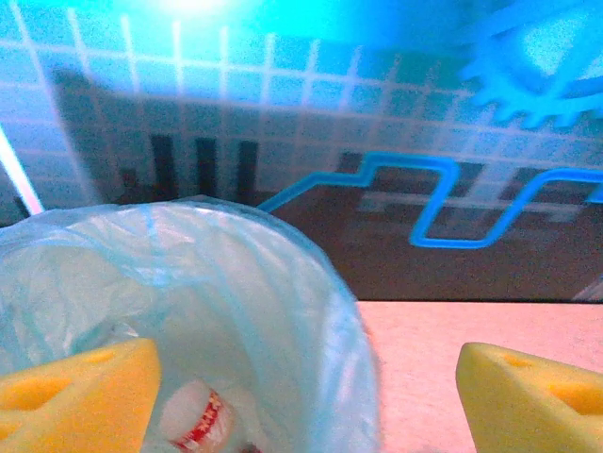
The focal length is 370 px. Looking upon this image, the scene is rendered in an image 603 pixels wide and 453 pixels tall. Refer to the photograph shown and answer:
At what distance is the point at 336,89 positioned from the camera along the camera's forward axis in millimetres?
337

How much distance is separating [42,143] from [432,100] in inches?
14.96

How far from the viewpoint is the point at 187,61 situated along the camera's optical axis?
307mm

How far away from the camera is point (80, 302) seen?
0.283 m

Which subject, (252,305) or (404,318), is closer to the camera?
(252,305)

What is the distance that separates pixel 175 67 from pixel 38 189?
0.711 feet

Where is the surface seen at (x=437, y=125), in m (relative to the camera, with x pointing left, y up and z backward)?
(-0.140, 0.103, -0.375)

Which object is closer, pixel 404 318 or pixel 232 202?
pixel 232 202

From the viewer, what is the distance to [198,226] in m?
0.291

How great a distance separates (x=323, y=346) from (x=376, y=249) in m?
0.300

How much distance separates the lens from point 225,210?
0.293 meters

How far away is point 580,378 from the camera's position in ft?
0.227

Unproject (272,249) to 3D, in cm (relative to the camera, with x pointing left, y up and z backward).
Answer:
(2.2, -1.8, -28.6)

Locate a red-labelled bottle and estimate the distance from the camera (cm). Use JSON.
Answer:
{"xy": [194, 422], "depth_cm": 35.9}

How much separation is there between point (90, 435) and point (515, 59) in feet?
1.306

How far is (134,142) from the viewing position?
35.9 centimetres

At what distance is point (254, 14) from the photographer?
28.4cm

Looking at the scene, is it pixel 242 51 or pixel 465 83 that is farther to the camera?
pixel 465 83
